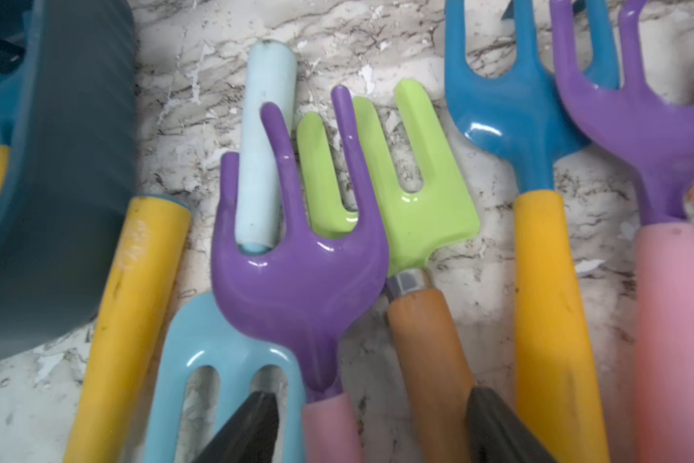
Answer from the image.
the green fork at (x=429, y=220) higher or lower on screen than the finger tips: higher
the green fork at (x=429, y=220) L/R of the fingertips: right
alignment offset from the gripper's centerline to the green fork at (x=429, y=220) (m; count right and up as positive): [0.027, 0.028]
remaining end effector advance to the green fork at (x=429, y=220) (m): 0.062
